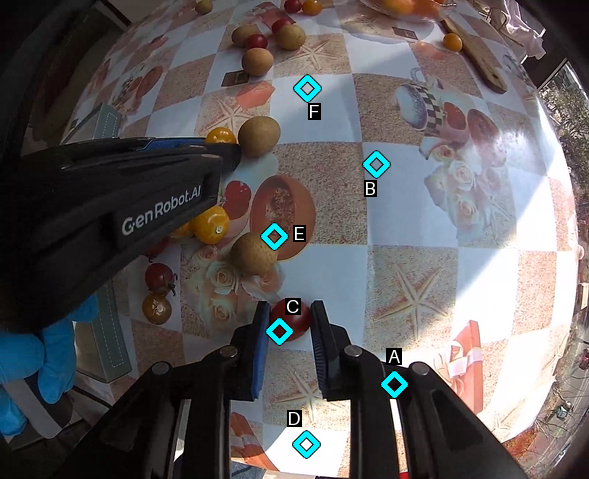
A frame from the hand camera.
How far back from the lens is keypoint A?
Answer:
Approx. 63 mm
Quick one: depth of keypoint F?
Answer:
Approx. 136 mm
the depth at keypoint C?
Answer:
Approx. 111 mm
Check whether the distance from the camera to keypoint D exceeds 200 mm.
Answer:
No
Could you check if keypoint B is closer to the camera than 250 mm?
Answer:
Yes
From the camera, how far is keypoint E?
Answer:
Approx. 137 mm
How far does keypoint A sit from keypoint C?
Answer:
Approx. 64 mm
